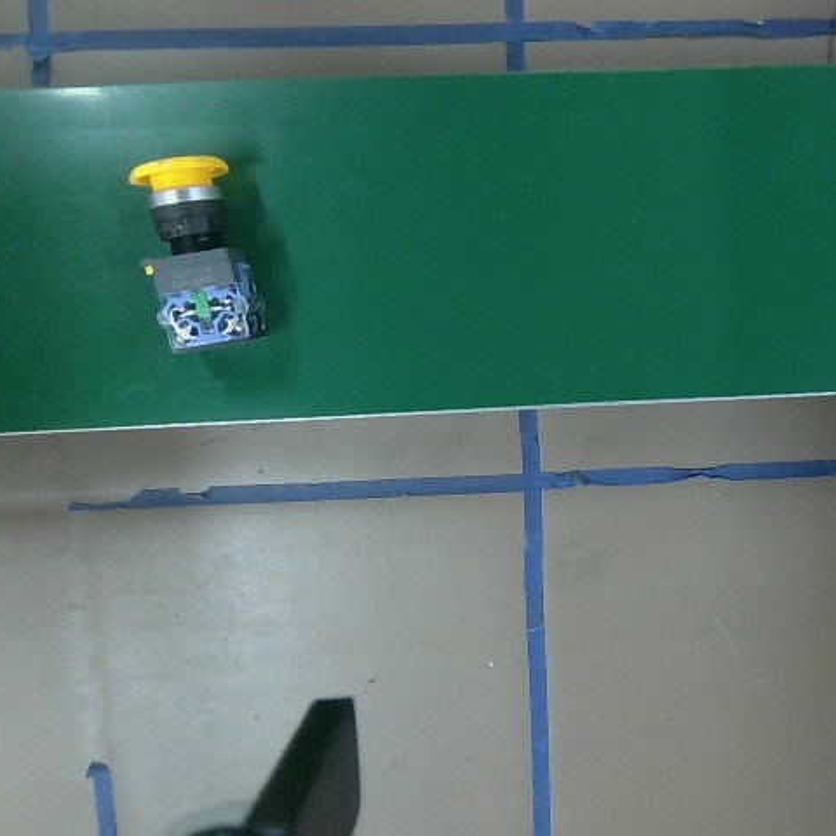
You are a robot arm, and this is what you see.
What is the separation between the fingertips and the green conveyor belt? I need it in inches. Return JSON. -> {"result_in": 9.9}
